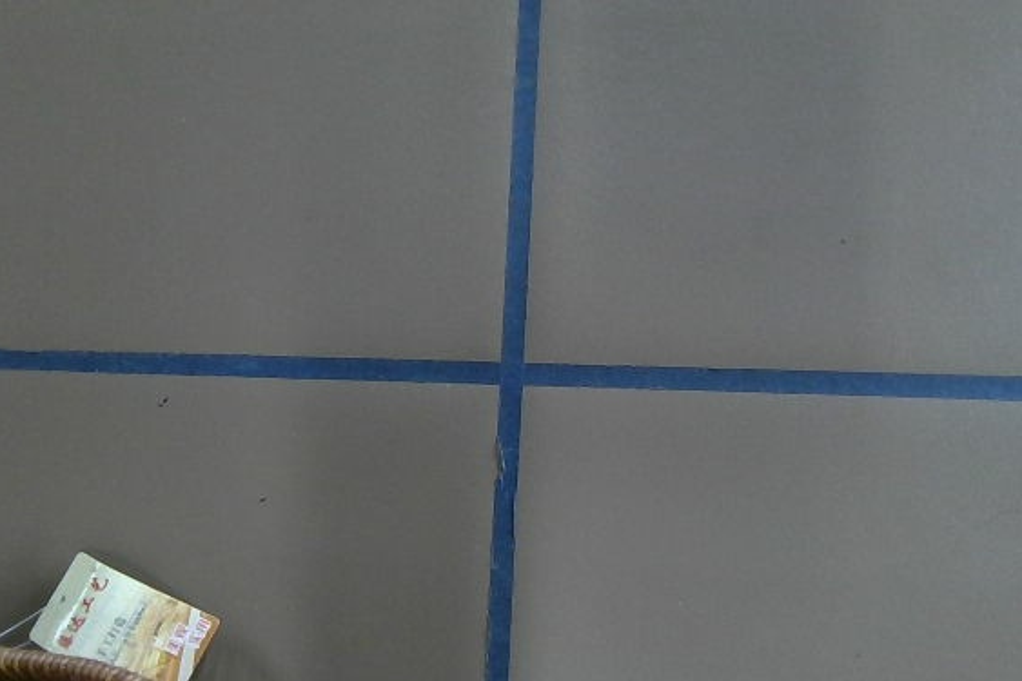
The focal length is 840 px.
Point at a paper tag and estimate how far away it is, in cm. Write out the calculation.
Pixel: (104, 616)
Opposite edges: (52, 595), (195, 664)
Size in the image = sqrt((195 - 52)^2 + (664 - 595)^2) = 159 px
Real size ≈ 7.1 cm
Distance from the camera = focal length * real size / size in the image = 840 * 7.1 / 159 = 37.5 cm
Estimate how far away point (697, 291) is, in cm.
36.4
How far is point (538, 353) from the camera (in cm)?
36.9
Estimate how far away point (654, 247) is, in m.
0.367
